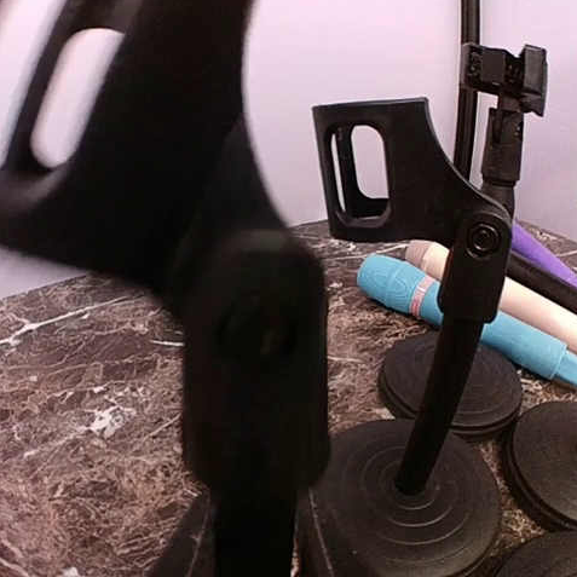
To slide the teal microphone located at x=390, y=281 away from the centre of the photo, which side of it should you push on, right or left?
left
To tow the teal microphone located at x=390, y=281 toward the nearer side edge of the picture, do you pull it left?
no
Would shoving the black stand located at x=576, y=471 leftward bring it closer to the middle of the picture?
yes
